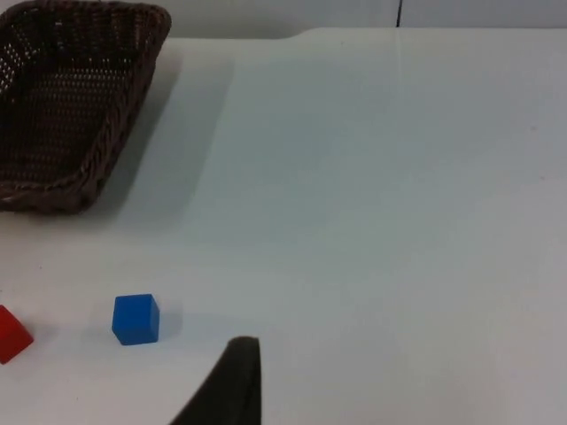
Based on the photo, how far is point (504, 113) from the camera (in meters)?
0.598

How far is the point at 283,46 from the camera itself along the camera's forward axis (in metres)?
0.701

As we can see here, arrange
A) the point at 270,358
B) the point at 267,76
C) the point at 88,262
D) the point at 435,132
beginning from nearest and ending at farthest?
the point at 270,358
the point at 88,262
the point at 435,132
the point at 267,76

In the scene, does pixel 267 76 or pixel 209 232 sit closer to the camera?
pixel 209 232

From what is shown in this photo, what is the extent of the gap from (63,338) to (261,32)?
1.579 feet

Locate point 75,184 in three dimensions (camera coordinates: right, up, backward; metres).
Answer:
(-0.178, 0.037, -0.469)

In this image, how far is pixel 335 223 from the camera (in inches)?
19.93

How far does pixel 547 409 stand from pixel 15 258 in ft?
1.492

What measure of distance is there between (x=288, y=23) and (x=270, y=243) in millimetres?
362

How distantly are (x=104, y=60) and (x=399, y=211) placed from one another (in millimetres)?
397

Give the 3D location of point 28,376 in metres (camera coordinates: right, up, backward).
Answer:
(-0.195, -0.115, -0.419)

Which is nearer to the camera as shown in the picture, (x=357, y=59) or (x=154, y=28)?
(x=154, y=28)

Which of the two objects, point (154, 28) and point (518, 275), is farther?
point (154, 28)

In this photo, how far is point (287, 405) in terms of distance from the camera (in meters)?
0.396

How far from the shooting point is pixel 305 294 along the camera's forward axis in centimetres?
45.7

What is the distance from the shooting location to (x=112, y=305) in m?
0.458

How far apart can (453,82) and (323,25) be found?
0.191 metres

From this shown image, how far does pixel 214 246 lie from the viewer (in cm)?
49.4

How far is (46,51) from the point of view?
25.62 inches

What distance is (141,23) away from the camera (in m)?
0.610

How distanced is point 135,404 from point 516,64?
569 millimetres

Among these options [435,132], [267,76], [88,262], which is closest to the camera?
[88,262]

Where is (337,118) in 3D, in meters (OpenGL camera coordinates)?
(0.062, 0.123, -0.605)
